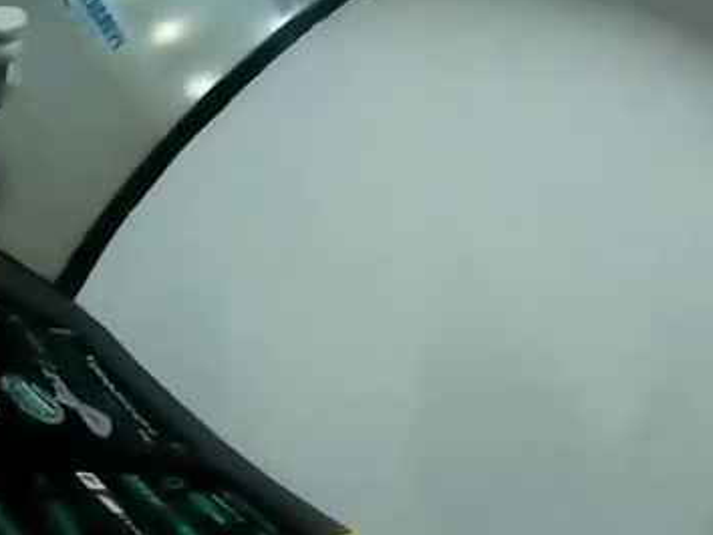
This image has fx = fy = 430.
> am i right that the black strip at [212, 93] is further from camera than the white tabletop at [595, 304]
yes
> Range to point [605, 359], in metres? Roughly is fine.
About 0.55 m.
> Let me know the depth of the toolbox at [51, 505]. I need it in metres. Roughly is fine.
Close to 0.14 m.
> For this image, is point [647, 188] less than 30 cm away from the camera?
no
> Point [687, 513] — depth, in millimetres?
Approximately 402 mm.
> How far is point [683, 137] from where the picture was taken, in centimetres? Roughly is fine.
The camera is 71 cm from point [683, 137].
